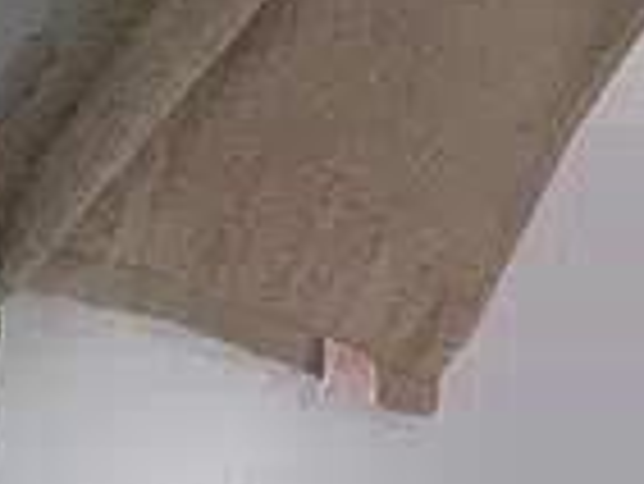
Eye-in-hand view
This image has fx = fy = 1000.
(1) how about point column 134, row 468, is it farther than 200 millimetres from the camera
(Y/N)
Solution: Y
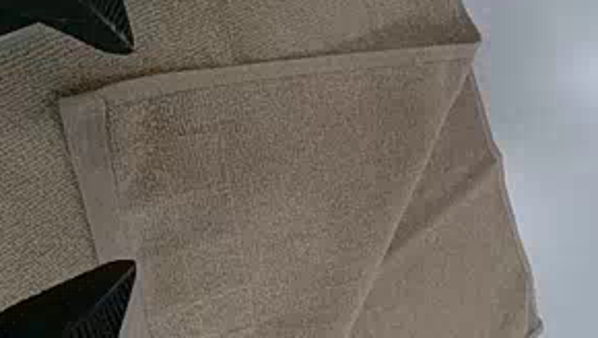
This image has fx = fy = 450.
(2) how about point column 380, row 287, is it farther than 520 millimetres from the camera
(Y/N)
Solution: N
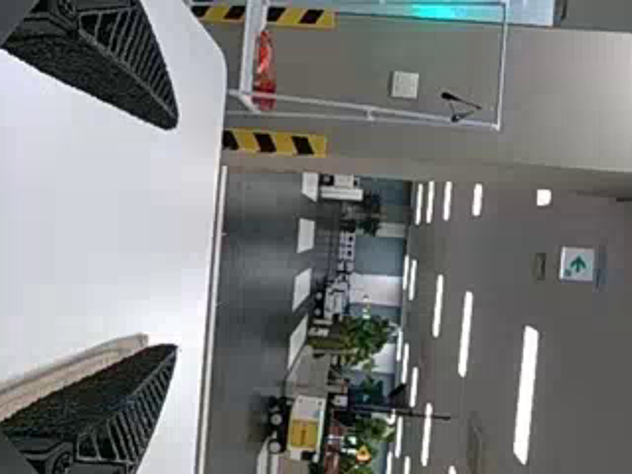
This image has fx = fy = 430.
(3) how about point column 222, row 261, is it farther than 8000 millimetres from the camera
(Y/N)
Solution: N
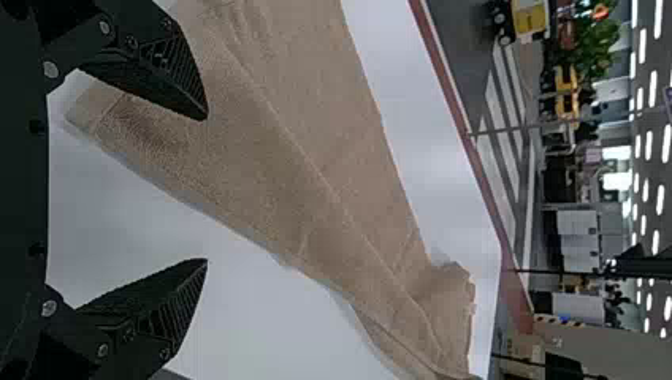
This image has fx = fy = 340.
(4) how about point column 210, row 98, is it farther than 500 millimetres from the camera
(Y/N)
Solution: N
